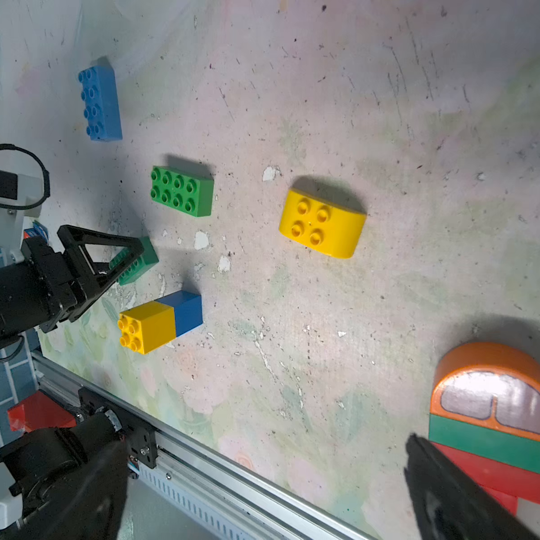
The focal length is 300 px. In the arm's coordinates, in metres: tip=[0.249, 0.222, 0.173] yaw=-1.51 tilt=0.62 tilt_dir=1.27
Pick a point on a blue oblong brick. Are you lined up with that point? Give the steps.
Blue oblong brick: at (100, 102)
Spot straight below the gripper: (383, 303)
Error right in the image ≈ -0.297 m
Error up in the image ≈ 0.161 m
Image right, in the arm's axes = (cos(yaw), sin(yaw)) = (cos(-1.51), sin(-1.51)) = (0.061, -0.998)
Image up, in the arm's axes = (-sin(yaw), cos(yaw)) = (0.998, 0.061)
Move = error right * image right + error up * image up = -0.297 * (0.061, -0.998) + 0.161 * (0.998, 0.061) = (0.143, 0.306) m
New position = tip + move = (0.249, 0.222) + (0.143, 0.306) = (0.392, 0.528) m
Distance to move = sqrt(0.143^2 + 0.306^2) = 0.338 m
Lined up (within 0.02 m)? 0.338 >= 0.02, so no
